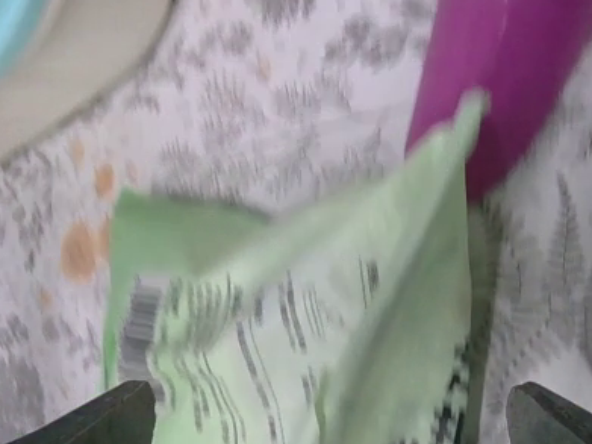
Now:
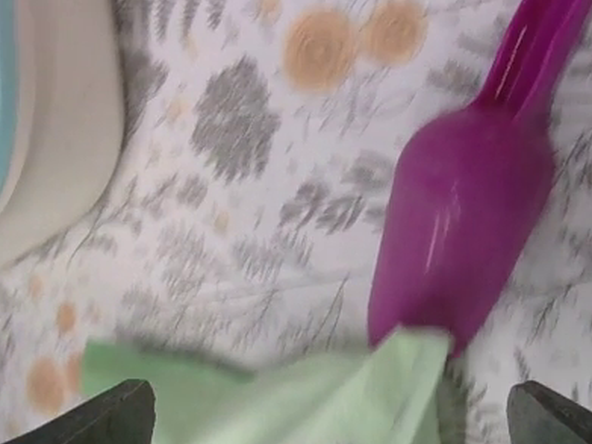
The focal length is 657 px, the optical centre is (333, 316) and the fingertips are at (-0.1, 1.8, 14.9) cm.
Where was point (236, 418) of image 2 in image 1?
[258, 247]
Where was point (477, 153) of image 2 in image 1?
out of view
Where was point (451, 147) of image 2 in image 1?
out of view
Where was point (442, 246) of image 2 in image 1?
[489, 52]
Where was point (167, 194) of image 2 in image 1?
[212, 46]
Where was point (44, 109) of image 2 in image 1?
out of view
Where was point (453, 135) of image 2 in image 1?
out of view
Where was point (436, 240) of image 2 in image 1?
[483, 46]
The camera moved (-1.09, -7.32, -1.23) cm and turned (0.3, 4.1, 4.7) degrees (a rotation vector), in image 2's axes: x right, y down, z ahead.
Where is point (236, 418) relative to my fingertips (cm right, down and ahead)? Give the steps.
Same point in image 1: (258, 247)
Lens distortion: small
With the camera's turn undone = (258, 247) rotated by (-0.3, -4.1, -4.7) degrees = (205, 258)
Disparity in y = 258 − 418 = -160 px
Pixels from centre = 258 − 316 = -58 px
Depth = (focal length × move down − pixels from centre × move ahead) / disparity = (657 × (-7.32) − (-58) × (-1.23)) / (-160) = (-4809.24 − 71.34) / (-160) = -4880.58 / (-160) = 30.5 cm
Right of the camera = (x − centre x) × depth / focal length = (236 − 333) × 30.5 / 657 = -4.5 cm
Down from the camera = (y − centre y) × depth / focal length = (418 − 316) × 30.5 / 657 = 4.7 cm
From the fingertips = (right, down, depth) − fingertips = (-4.5, 4.7, 30.5) − (-0.1, 1.8, 14.9) = (-4.4, 2.9, 15.6) cm
Between the fingers? no
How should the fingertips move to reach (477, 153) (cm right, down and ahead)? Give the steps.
Same point in image 1: out of view, so can't triangulate
Estimated depth ≈ 23.8 cm
Right of the camera = (x − centre x) × depth / focal length = (477 − 333) × 23.8 / 657 = 5.2 cm
Down from the camera = (y − centre y) × depth / focal length = (153 − 316) × 23.8 / 657 = -5.9 cm
From the fingertips = (right, down, depth) − fingertips = (5.2, -5.9, 23.8) − (-0.1, 1.8, 14.9) = (5.3, -7.7, 8.9) cm
Between the fingers? no
